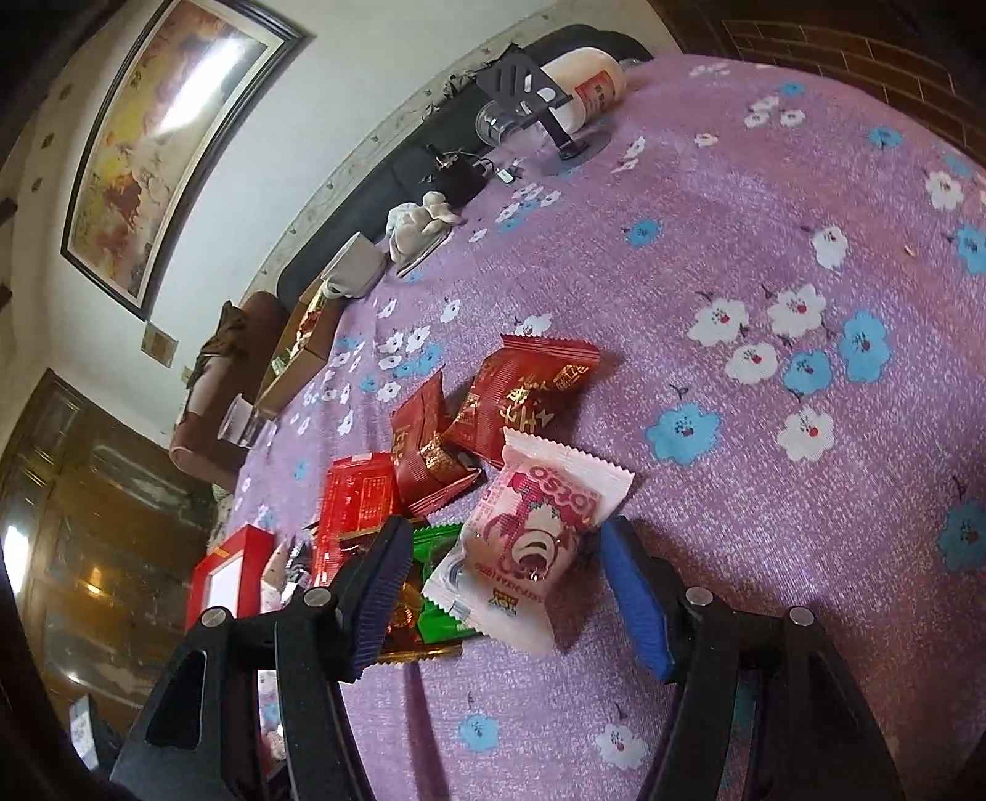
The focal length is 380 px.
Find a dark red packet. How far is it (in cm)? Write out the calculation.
Pixel: (522, 385)
Edge pixels: (471, 451), (558, 339)
Size in the image = √((558 − 471)² + (451 − 339)²) = 142 px
Actual size ≈ 6.0 cm
Distance from the camera = focal length × actual size / size in the image = 380 × 6.0 / 142 = 16.1 cm
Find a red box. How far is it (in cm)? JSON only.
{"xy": [227, 577], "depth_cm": 34.7}
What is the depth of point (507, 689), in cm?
11.3
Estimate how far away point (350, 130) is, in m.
1.123
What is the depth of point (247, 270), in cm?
151.2
